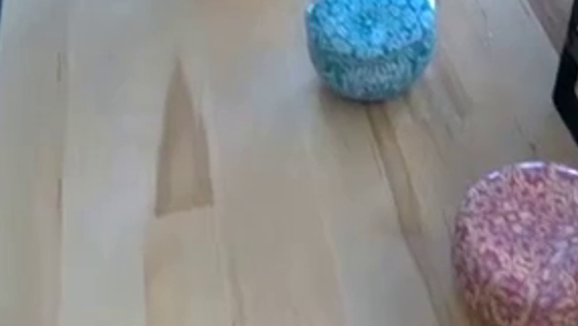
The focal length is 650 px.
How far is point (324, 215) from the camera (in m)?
0.310
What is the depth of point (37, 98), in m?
0.398
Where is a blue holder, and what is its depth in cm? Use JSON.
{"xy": [370, 17], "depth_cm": 31.0}
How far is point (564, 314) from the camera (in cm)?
22.9
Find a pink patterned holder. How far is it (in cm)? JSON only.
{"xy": [544, 233], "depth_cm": 23.8}
